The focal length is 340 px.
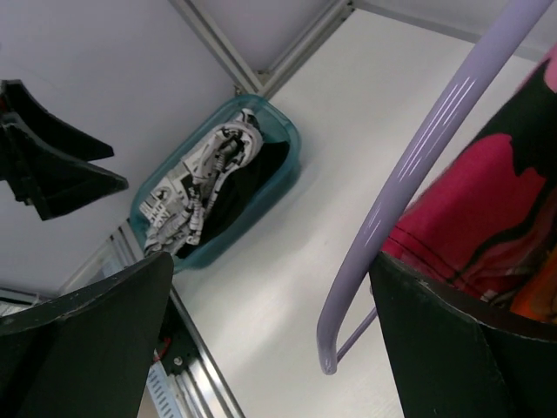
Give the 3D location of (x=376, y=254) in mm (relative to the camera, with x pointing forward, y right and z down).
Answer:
(127, 36, 16)

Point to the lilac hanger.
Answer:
(418, 174)

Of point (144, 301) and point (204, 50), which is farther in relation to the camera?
point (204, 50)

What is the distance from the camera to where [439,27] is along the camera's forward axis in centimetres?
63.0

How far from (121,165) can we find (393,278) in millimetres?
721

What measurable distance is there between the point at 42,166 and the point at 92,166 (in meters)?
0.043

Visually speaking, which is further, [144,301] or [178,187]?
[178,187]

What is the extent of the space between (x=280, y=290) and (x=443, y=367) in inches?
19.37

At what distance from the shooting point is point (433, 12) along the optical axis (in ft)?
2.051

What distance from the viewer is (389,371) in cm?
44.5

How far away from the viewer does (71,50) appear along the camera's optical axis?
22.02 inches

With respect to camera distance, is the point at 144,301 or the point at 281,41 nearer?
the point at 144,301

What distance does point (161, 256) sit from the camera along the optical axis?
13.7cm

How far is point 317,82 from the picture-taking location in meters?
0.724

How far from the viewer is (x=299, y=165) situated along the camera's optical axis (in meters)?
0.655

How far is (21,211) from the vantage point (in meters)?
0.676

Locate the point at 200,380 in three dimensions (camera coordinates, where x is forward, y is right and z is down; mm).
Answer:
(568, -131, 282)

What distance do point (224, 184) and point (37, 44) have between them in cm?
36.8
